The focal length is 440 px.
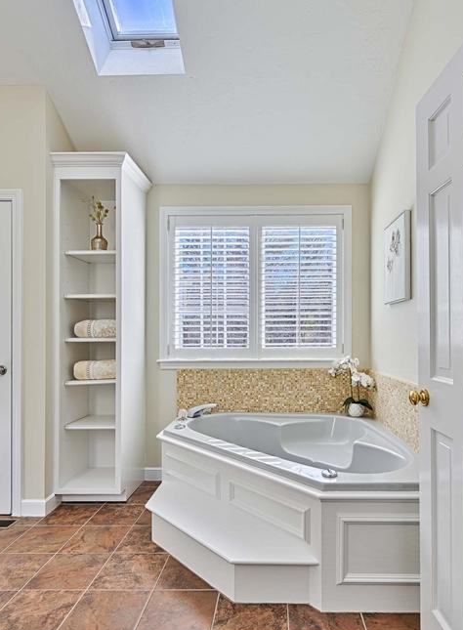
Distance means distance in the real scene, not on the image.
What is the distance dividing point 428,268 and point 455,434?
594 mm

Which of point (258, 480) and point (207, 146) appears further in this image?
point (207, 146)

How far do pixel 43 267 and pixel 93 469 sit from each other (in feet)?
5.25

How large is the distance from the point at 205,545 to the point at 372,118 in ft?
9.15

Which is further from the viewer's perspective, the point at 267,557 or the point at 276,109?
the point at 276,109

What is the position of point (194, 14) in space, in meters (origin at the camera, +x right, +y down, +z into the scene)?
(-0.20, -1.68, 2.52)

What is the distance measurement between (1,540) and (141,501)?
0.89m

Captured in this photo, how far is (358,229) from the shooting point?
3.50 metres

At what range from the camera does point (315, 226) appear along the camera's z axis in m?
3.53

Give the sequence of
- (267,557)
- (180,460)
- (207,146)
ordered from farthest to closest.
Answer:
(207,146) > (180,460) > (267,557)

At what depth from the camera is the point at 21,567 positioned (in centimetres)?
223

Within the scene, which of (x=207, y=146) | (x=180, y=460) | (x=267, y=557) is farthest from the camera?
(x=207, y=146)

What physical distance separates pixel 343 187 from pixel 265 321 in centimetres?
123

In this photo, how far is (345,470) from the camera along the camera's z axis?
2.80 m

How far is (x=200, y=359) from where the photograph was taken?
351 cm

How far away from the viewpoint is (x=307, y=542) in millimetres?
1867

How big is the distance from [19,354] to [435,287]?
2.55m

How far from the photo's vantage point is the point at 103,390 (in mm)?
3510

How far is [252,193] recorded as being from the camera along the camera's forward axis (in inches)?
140

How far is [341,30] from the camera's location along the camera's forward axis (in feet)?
8.32

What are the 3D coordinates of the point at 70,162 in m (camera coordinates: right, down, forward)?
(-1.09, -1.03, 3.05)

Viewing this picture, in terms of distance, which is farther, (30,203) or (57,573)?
(30,203)

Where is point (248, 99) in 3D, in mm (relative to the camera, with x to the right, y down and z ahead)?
(113, -1408, 2928)
